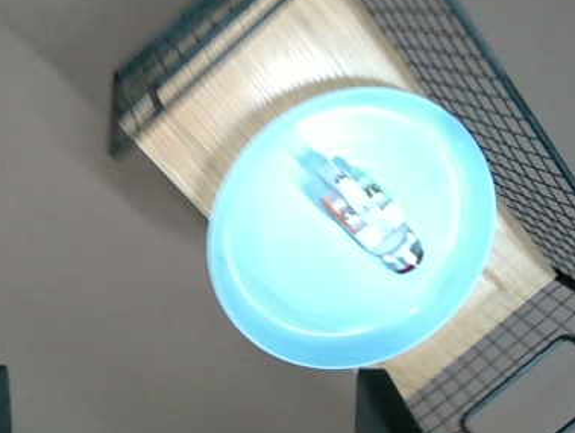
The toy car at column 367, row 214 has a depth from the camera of three hundred forty-six millimetres.
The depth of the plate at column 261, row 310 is three hundred ninety millimetres.
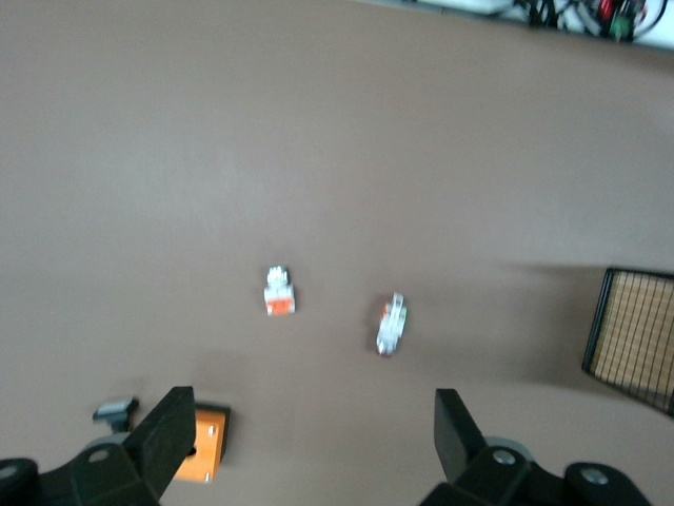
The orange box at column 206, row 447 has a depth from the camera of five hundred twenty-nine millimetres.
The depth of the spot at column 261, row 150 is five hundred sixty-nine millimetres.
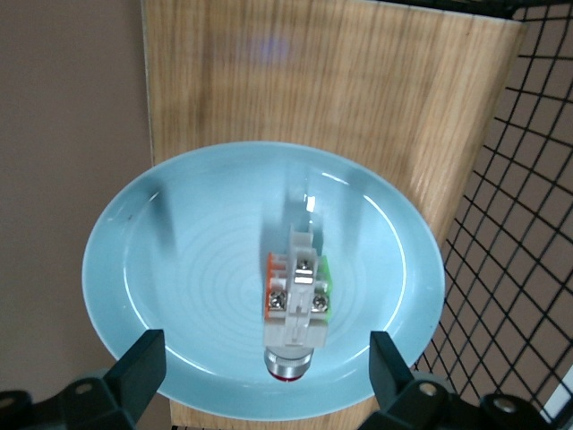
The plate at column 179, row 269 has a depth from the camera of one hundred ninety-one millimetres.
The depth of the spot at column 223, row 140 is one hundred sixty millimetres.
